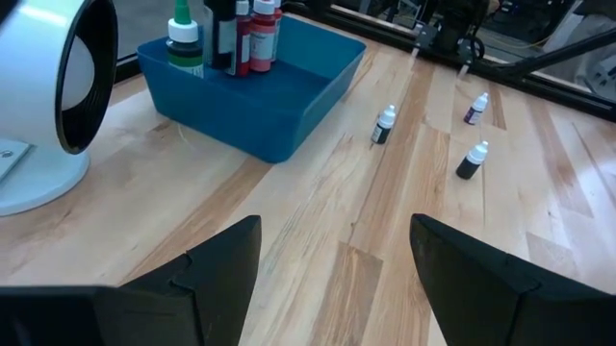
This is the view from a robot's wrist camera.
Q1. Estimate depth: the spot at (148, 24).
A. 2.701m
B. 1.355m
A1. A

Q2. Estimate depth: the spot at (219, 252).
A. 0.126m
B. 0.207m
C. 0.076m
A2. C

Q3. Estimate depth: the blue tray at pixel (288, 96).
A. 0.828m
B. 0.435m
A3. B

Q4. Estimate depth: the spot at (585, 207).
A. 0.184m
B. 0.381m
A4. B

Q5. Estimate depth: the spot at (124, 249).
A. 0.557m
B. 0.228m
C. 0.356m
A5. B

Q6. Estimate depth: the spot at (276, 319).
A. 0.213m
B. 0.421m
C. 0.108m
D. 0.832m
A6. A

